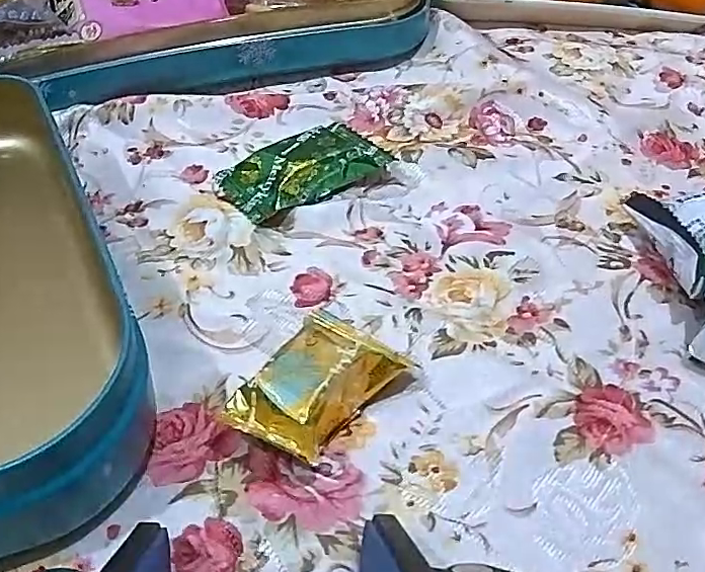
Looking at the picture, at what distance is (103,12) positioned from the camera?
0.314m

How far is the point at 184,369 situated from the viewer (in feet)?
0.662

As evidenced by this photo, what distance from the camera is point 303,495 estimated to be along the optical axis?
0.172 meters

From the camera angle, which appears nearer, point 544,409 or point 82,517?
point 82,517

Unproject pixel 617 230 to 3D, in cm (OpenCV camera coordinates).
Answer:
(9.1, -2.0, 25.0)

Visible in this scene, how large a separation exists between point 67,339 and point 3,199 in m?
0.086

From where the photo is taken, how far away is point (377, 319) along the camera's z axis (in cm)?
21.6

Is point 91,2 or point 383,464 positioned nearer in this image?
point 383,464

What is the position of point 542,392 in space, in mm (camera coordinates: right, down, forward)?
(51, 27, 196)

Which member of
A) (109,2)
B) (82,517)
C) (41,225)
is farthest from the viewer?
(109,2)

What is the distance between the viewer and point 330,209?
256 millimetres

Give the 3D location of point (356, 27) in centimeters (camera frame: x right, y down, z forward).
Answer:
(0.3, -11.6, 32.6)

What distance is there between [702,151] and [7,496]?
28.8 cm

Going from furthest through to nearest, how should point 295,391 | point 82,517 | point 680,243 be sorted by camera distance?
point 680,243 → point 295,391 → point 82,517

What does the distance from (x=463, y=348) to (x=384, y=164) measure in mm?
85

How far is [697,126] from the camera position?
0.310 metres

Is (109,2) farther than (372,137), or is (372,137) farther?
(109,2)

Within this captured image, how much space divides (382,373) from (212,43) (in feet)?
0.614

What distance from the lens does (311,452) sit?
174 millimetres

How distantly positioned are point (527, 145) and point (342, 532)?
18.3 centimetres

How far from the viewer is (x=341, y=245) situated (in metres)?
0.243

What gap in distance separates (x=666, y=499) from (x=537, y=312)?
7.0 centimetres

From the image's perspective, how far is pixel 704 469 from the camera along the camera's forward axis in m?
0.176
